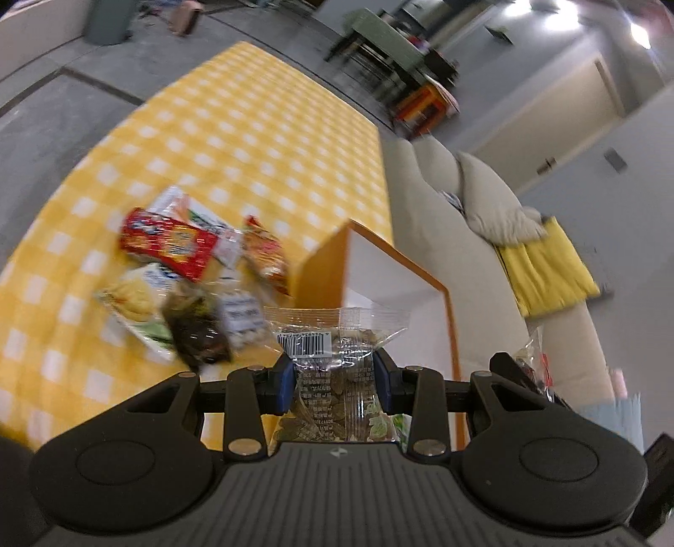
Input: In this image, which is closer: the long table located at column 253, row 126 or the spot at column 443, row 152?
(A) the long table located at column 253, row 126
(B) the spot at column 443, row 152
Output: A
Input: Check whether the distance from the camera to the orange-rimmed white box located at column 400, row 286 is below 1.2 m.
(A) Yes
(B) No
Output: A
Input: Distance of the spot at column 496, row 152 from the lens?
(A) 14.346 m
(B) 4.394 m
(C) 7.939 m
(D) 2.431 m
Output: D
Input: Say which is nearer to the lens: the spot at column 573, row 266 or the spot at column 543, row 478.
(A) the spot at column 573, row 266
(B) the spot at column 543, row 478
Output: B
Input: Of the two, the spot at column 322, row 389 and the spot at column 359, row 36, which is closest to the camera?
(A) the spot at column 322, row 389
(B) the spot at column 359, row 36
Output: A
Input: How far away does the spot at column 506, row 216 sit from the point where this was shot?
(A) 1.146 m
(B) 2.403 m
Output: A
